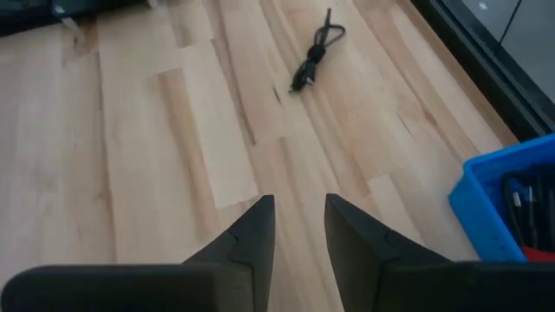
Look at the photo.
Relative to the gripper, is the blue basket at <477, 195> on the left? no
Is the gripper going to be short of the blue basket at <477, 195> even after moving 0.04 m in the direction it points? yes
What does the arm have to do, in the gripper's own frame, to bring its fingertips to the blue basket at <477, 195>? right 0.131 m, down 0.038 m, forward 0.078 m
